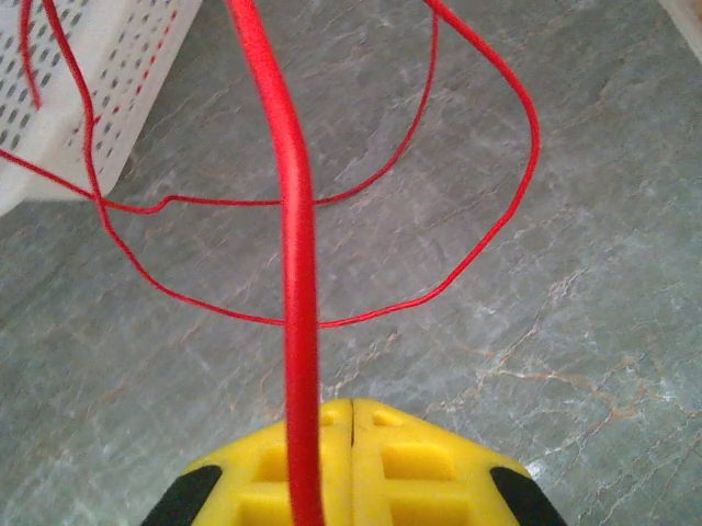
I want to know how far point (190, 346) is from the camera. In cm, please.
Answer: 26.8 cm
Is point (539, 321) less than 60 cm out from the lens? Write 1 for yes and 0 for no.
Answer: 1
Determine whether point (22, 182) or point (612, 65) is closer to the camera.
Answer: point (22, 182)
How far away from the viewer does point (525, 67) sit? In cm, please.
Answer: 28.1 cm
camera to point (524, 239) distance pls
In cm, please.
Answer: 26.6 cm
